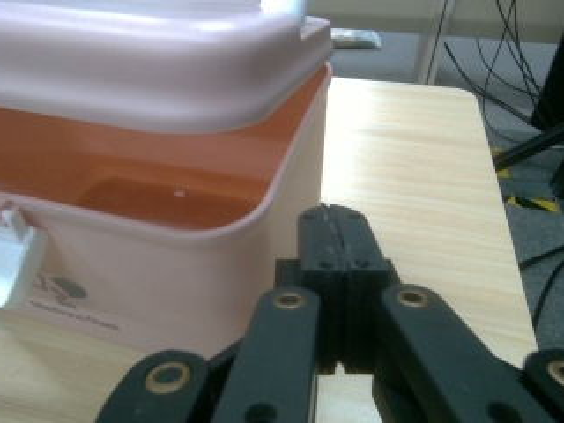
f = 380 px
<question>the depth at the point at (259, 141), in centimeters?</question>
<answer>Close to 28.8 cm.</answer>
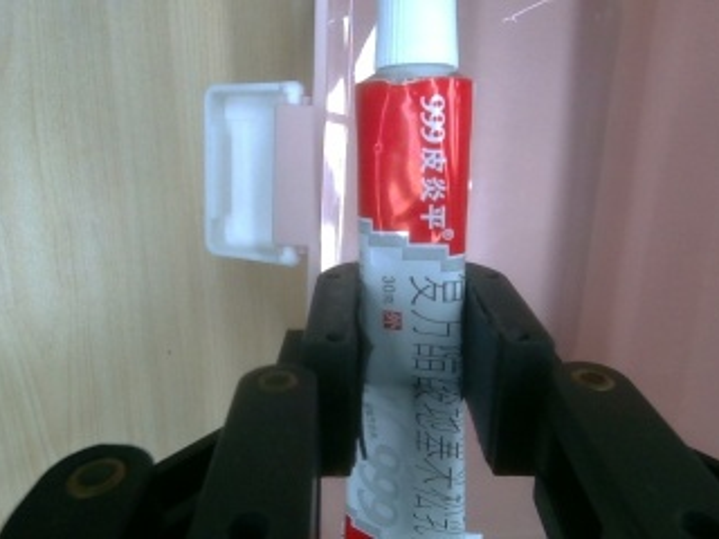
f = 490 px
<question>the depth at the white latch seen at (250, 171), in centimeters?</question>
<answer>Close to 13.2 cm.</answer>
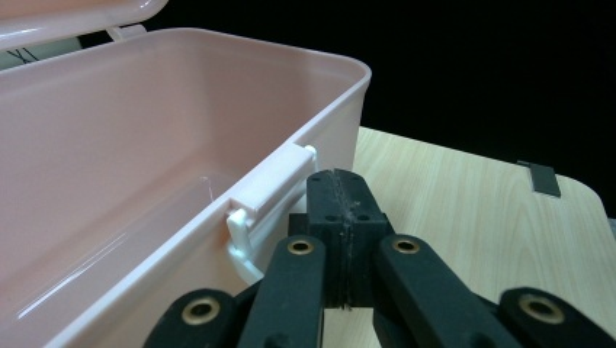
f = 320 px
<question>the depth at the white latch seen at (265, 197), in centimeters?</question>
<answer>Close to 8.9 cm.</answer>
